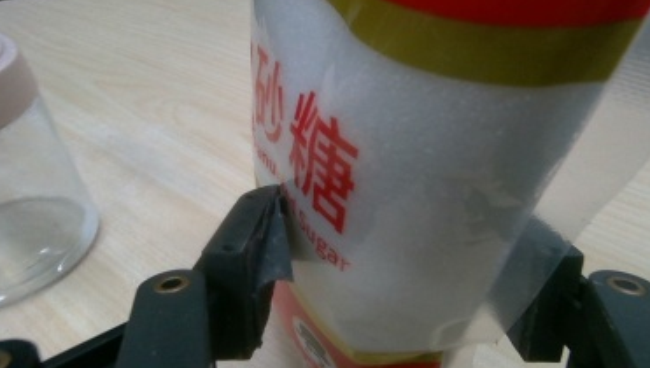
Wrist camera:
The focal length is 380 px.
- Which one is more distant from the lens: the spot at (188, 25) or the jar at pixel (11, 179)? Use a full sentence.
- Of the spot at (188, 25) and the jar at pixel (11, 179), the camera is farther from the spot at (188, 25).
- Calculate the distance from the spot at (640, 225) to the jar at pixel (11, 179). A rough figure will do. Use a full sentence.
- Measured in 3D, the distance from the spot at (640, 225) to the jar at pixel (11, 179) is 31 centimetres.
- Does the camera see the spot at (244, 276) at a greater distance than the spot at (4, 204)?
- No.
